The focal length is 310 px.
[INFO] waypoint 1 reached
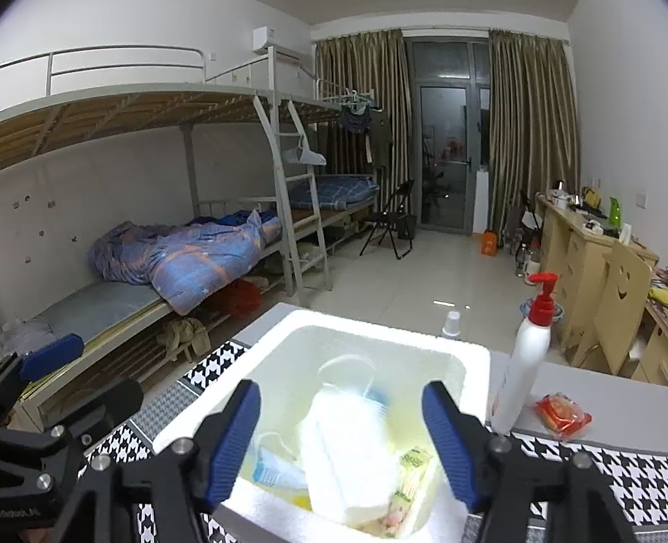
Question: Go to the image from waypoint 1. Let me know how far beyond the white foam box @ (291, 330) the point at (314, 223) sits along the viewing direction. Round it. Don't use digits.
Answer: one hundred ninety-eight centimetres

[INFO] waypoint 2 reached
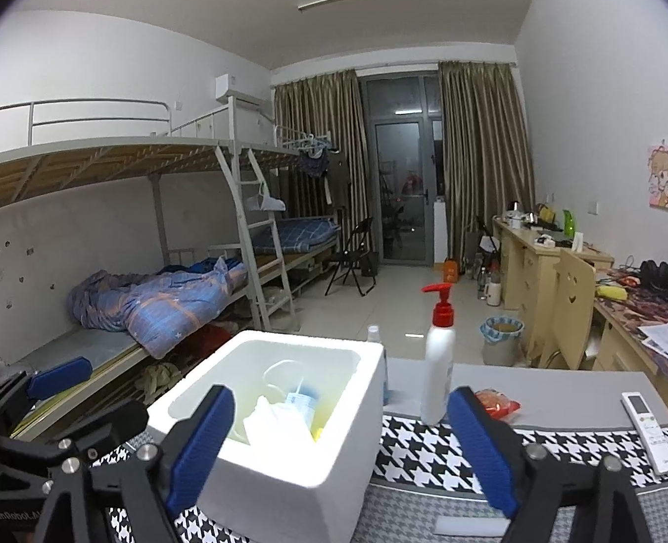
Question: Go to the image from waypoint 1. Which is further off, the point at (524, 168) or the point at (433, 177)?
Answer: the point at (433, 177)

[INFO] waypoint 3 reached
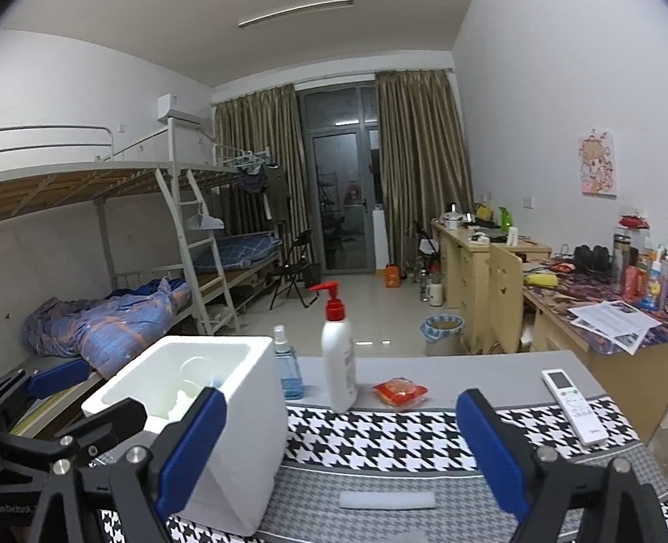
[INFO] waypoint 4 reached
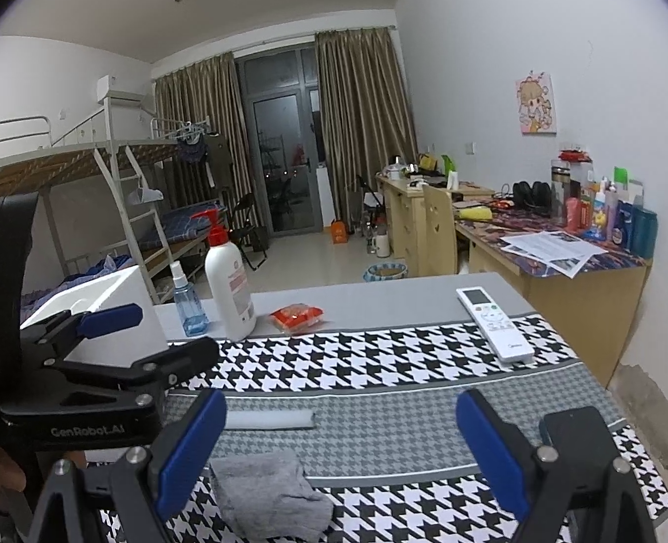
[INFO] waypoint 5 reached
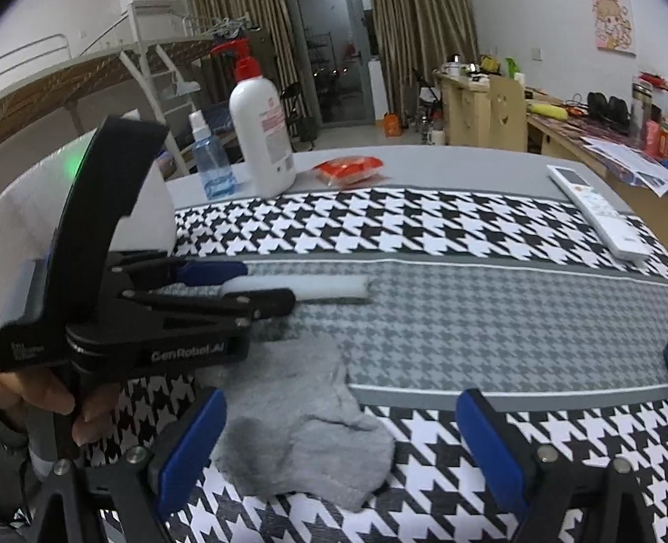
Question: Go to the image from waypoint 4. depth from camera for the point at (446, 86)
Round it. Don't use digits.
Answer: two hundred eleven centimetres

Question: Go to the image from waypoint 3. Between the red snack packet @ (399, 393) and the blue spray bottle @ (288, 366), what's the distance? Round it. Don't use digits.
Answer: eighteen centimetres

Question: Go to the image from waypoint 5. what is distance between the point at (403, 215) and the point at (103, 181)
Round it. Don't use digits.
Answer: twenty-four centimetres

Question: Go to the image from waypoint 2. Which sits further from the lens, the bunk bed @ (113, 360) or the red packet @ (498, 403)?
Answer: the bunk bed

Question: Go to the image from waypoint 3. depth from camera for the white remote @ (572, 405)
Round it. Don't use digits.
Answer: thirty-two centimetres

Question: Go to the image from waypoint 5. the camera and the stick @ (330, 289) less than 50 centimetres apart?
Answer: yes

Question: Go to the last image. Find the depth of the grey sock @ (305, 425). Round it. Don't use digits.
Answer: thirteen centimetres

